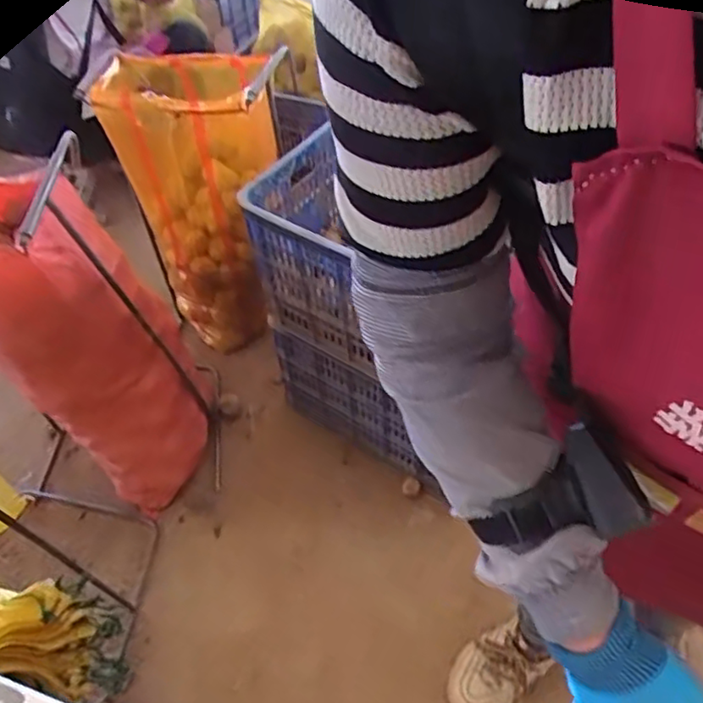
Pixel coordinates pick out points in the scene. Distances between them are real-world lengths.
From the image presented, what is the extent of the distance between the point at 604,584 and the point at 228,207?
1.194m

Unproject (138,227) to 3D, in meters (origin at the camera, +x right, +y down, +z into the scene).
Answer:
(-0.742, -0.432, 2.233)

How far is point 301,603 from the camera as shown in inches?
49.93

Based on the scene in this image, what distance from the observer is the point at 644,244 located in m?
0.233

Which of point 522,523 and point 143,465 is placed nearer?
point 522,523

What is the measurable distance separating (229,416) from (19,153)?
2.814ft

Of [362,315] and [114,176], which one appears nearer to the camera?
[362,315]

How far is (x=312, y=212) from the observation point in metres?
1.275

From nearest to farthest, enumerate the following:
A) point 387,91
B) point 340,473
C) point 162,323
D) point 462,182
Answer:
point 387,91 < point 462,182 < point 162,323 < point 340,473

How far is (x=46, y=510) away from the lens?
1.479 m

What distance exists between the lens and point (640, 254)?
0.774 ft

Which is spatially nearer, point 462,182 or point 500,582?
point 462,182

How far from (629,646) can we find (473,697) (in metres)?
0.802

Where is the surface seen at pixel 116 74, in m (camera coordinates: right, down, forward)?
(-0.454, -0.535, 1.239)

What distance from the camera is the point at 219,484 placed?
58.50 inches

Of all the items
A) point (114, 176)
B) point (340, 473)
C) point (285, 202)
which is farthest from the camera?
point (114, 176)

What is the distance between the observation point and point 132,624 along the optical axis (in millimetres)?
1276

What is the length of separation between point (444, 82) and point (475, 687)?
3.561ft

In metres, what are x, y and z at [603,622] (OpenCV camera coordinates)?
(0.154, 0.165, 0.390)

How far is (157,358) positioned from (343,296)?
491 millimetres

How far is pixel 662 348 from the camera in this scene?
257mm

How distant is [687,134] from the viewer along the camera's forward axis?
0.208 m

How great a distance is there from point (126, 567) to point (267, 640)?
1.158 feet
